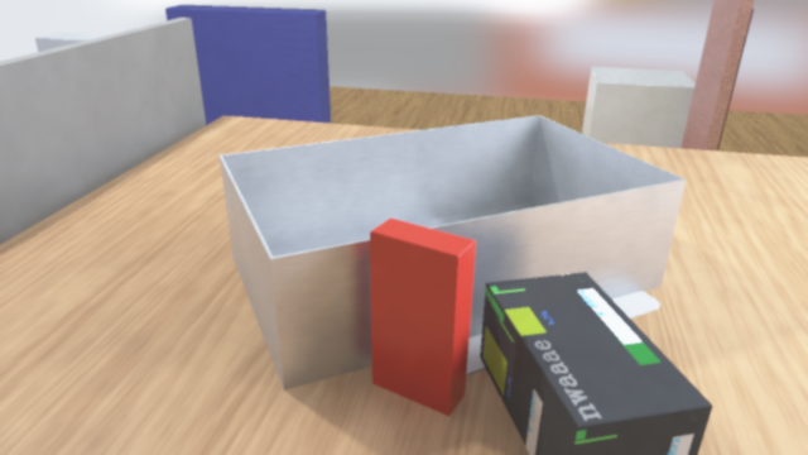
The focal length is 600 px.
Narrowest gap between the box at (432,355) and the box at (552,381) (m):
0.024
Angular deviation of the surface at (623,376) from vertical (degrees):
90
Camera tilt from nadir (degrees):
64
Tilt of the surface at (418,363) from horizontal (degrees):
90
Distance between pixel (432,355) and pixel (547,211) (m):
0.154
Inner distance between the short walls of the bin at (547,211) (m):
0.363
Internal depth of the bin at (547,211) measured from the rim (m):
0.109
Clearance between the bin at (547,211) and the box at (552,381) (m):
0.026
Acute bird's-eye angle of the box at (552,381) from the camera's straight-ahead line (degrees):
12
